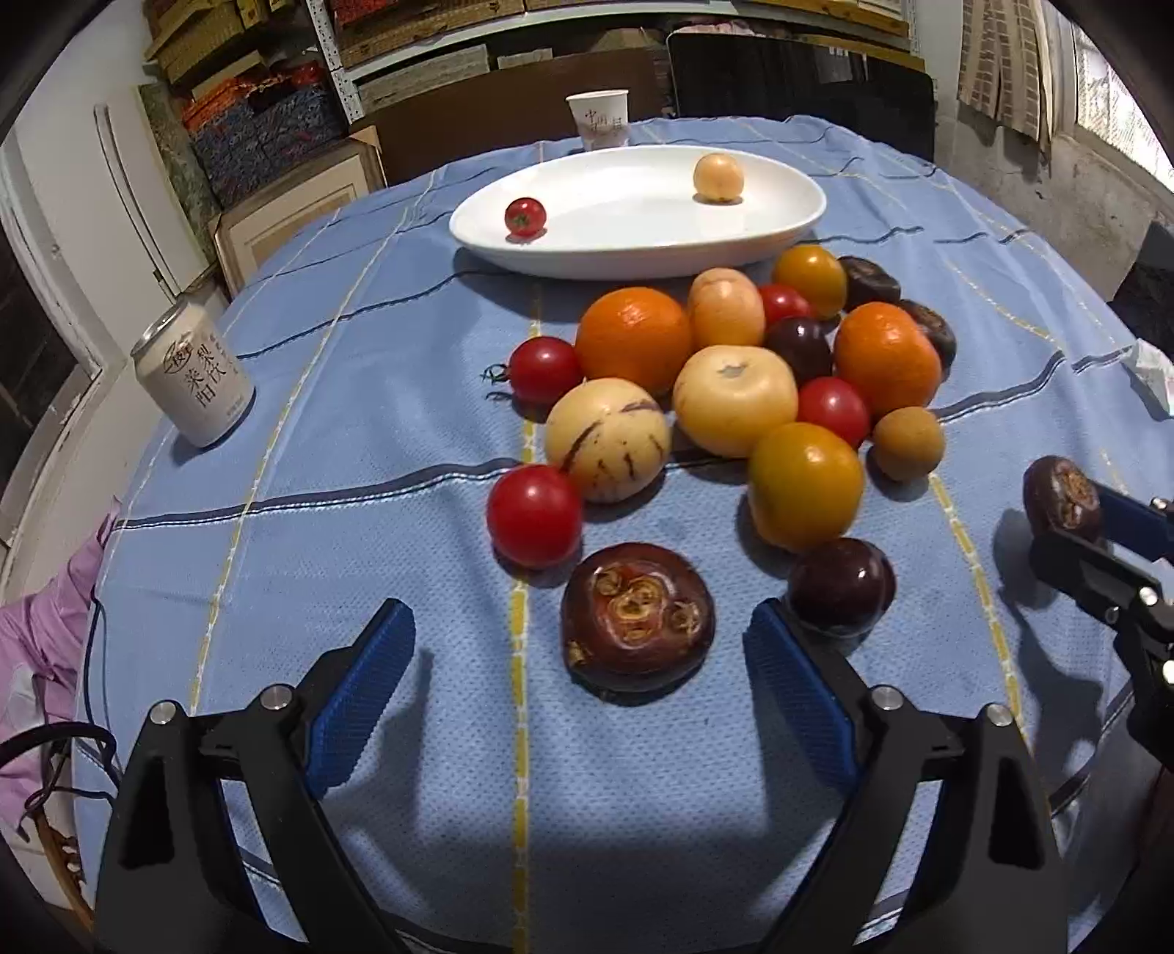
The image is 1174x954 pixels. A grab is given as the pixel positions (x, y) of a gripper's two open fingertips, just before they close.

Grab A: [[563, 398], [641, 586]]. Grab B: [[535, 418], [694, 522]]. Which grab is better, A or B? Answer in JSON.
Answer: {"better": "B", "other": "blocked"}

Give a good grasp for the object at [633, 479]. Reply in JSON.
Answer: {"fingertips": [[503, 437], [711, 527]]}

